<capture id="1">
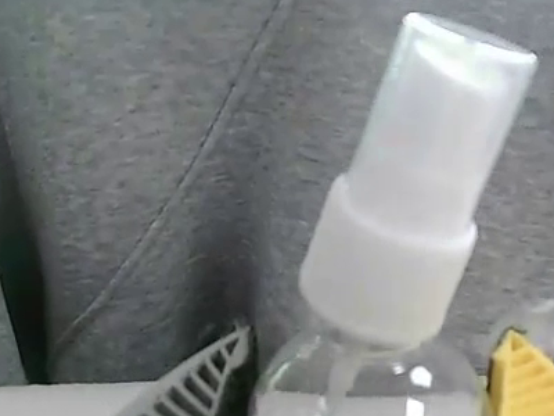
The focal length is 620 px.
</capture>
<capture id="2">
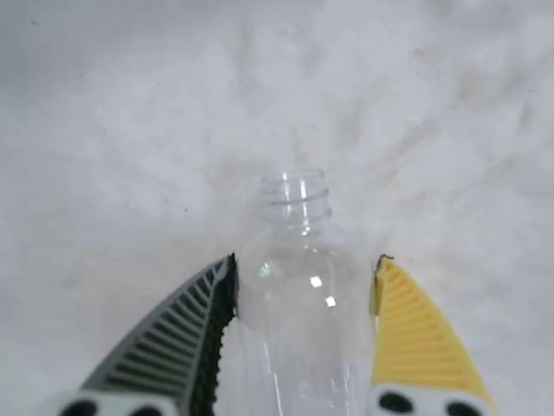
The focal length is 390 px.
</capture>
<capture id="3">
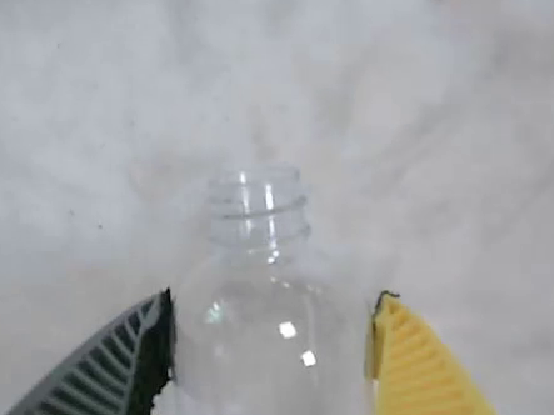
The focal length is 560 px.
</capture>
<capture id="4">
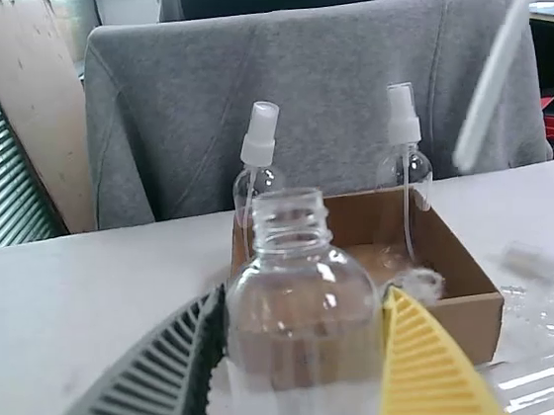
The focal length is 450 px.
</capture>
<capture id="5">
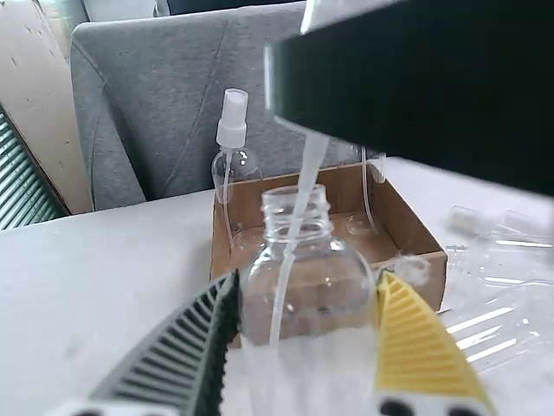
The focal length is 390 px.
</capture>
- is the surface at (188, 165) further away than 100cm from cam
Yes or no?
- No
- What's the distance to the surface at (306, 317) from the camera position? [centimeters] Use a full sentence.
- The camera sees the surface at (306, 317) at a depth of 10.6cm.
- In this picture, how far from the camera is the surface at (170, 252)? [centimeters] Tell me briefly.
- The depth of the surface at (170, 252) is 41.7cm.
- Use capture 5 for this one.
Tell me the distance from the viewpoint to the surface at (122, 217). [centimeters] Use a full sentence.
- The distance from the camera to the surface at (122, 217) is 49.9cm.
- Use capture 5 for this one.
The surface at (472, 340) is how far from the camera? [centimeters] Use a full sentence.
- The camera sees the surface at (472, 340) at a depth of 26.7cm.
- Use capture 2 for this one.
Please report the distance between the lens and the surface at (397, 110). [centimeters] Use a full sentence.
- The distance from the camera to the surface at (397, 110) is 12.4cm.
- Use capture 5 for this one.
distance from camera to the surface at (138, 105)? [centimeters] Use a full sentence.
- The photo places the surface at (138, 105) at a depth of 46.1cm.
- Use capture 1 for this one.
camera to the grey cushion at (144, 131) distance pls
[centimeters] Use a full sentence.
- The photo places the grey cushion at (144, 131) at a depth of 28.9cm.
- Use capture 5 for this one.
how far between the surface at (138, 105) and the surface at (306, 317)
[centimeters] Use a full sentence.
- In the real scene, the surface at (138, 105) and the surface at (306, 317) are separated by 42.3cm, point to point.
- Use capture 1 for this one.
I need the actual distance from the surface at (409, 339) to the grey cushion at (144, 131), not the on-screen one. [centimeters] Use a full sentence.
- A string stretched from the surface at (409, 339) to the grey cushion at (144, 131) would measure 21.1cm.
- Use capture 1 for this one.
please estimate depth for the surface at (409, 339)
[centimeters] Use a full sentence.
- In camera coordinates, the surface at (409, 339) has a depth of 10.2cm.
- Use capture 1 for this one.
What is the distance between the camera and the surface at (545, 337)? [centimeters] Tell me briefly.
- Measured from the camera, the surface at (545, 337) is 30.7cm away.
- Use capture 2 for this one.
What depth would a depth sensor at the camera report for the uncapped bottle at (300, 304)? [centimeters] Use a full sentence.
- Measured from the camera, the uncapped bottle at (300, 304) is 13.4cm away.
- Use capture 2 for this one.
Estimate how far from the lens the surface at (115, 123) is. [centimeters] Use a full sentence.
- The range from the camera to the surface at (115, 123) is 13.4cm.
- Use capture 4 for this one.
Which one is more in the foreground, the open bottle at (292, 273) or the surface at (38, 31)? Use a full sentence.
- Between the open bottle at (292, 273) and the surface at (38, 31), the one more in the foreground is the open bottle at (292, 273).
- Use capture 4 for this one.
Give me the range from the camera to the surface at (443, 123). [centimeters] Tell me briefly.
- The surface at (443, 123) sits 56.5cm from the camera.
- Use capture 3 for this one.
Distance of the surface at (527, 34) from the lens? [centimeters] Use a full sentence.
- Relative to the camera, the surface at (527, 34) sits at a depth of 12.6cm.
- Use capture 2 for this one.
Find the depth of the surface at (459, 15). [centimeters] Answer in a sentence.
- The distance from the camera to the surface at (459, 15) comes out to 11.7cm.
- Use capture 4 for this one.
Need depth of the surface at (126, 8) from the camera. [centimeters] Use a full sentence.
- The surface at (126, 8) has a depth from the camera of 212.8cm.
